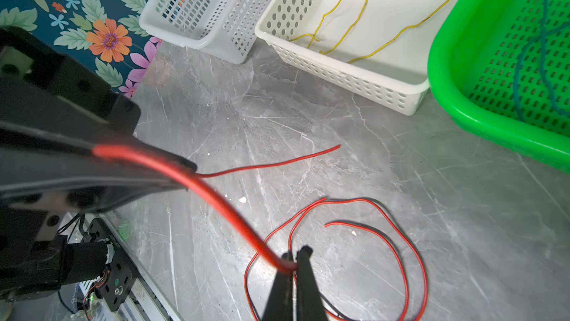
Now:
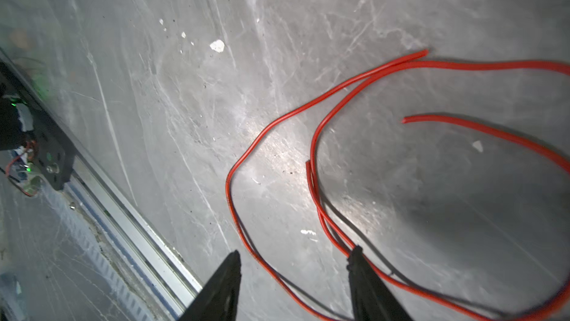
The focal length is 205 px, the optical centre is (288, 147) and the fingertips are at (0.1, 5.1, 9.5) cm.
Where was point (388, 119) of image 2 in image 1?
[319, 225]
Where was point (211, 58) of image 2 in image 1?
[239, 206]
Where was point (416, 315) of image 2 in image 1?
out of view
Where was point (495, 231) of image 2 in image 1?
[373, 274]
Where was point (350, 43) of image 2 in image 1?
[299, 195]
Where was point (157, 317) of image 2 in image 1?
out of view
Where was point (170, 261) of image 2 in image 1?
out of view
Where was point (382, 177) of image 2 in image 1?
[322, 255]
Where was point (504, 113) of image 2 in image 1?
[358, 218]
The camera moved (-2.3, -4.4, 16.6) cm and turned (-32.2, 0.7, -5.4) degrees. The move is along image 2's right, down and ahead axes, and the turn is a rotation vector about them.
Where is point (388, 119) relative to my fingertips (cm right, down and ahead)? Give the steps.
Match in image 1: (319, 225)
Lens distortion: small
Without the rotation = (319, 225) rotated by (32.2, -0.7, 5.4) degrees = (313, 108)
Shift in x = 313 - 388 = -75 px
Pixels from centre = 313 - 288 = 25 px
Depth = (focal length * move right - pixels from centre * move ahead) / shift = (205 * (-2.3) - 25 * 16.6) / (-75) = (-471.5 - 415) / (-75) = -886.5 / (-75) = 11.8 cm
Right of the camera = (x - centre x) * depth / focal length = (388 - 288) * 11.8 / 205 = 5.8 cm
Down from the camera = (y - centre y) * depth / focal length = (119 - 147) * 11.8 / 205 = -1.6 cm
From the fingertips = (right, down, depth) - fingertips = (5.8, -1.6, 11.8) - (0.1, 5.1, 9.5) = (5.7, -6.7, 2.3) cm
Between the fingers? no
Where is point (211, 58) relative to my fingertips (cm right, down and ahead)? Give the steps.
Match in image 1: (239, 206)
Lens distortion: small
Without the rotation = (239, 206) rotated by (32.2, -0.7, 5.4) degrees = (236, 83)
Shift in x = 236 - 211 = 25 px
Pixels from centre = 236 - 288 = -52 px
Depth = (focal length * move right - pixels from centre * move ahead) / shift = (205 * (-2.3) - (-52) * 16.6) / 25 = (-471.5 - (-863.2)) / 25 = 391.7 / 25 = 15.7 cm
Right of the camera ~ -5.9 cm
Down from the camera ~ -6.3 cm
From the fingertips = (right, down, depth) - fingertips = (-5.9, -6.3, 15.7) - (0.1, 5.1, 9.5) = (-6.0, -11.4, 6.2) cm
Between the fingers? no
